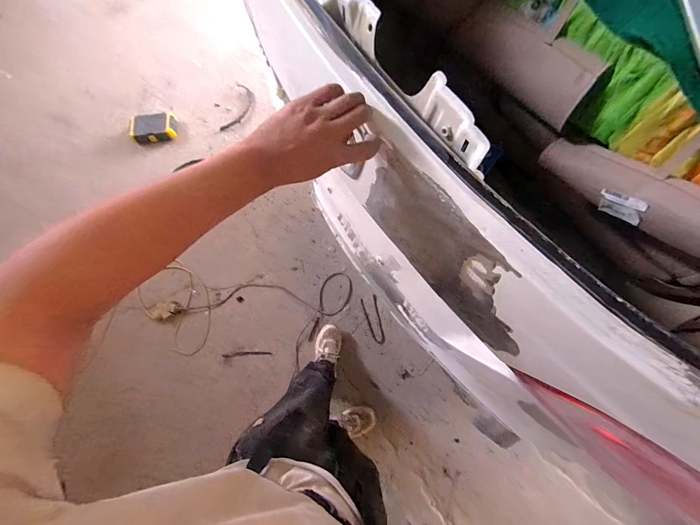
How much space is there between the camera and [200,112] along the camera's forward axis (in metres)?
1.86

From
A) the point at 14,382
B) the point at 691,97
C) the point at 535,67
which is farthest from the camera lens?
the point at 535,67

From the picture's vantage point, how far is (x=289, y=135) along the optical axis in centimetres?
32.3

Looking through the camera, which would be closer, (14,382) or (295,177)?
(14,382)

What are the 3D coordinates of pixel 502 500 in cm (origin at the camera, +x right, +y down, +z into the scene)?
(62.6, 97.8, 125.2)

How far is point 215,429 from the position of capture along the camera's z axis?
4.381ft

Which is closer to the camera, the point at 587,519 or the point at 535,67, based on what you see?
the point at 535,67

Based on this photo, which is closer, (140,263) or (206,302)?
(140,263)

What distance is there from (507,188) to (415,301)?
537 millimetres

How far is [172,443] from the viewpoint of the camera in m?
1.32

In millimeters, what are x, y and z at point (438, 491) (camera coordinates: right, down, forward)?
(362, 935, 1247)

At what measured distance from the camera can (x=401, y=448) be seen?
4.222 feet

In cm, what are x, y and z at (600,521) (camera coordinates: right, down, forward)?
(98.2, 101.4, 119.6)

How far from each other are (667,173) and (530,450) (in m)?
1.18

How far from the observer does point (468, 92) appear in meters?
0.91

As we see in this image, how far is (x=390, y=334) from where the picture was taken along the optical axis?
1.39 meters

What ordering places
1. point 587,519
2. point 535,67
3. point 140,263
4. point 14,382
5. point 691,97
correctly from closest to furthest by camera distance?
1. point 14,382
2. point 140,263
3. point 691,97
4. point 535,67
5. point 587,519

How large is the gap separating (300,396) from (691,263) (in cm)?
91.8

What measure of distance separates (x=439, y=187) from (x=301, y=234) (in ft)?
4.26

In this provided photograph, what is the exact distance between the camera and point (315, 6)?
1.326 ft

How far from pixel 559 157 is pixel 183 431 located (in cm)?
167.5

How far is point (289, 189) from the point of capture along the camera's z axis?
1.70 metres

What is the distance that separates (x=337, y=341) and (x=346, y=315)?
0.13 meters
